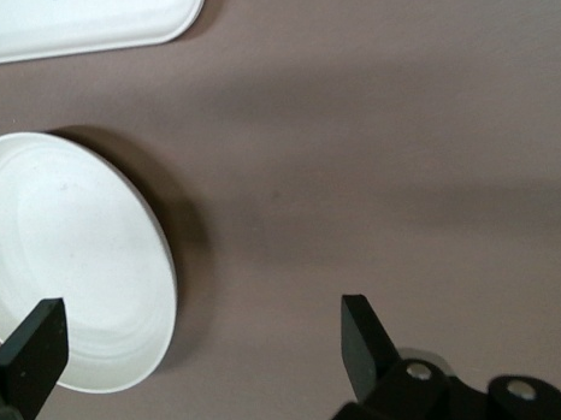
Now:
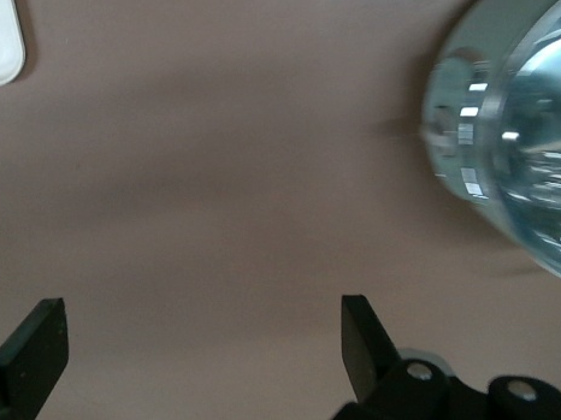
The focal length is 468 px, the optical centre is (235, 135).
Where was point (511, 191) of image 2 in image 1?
out of view
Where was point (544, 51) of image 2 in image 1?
out of view
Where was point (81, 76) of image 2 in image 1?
[299, 34]
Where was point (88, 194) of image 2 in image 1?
[282, 246]
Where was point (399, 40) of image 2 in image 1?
out of view
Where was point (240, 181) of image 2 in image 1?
out of view
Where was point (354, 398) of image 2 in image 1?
on the gripper
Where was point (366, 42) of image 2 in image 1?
out of view
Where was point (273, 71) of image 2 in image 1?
out of view
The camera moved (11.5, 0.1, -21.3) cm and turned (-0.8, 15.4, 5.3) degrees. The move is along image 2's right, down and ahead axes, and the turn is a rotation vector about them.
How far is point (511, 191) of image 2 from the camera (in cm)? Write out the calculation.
Same point in image 1: out of view, so can't triangulate
Depth by eye: about 34.3 cm
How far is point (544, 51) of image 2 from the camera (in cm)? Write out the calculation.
Same point in image 1: out of view, so can't triangulate
Depth by eye: about 37.2 cm
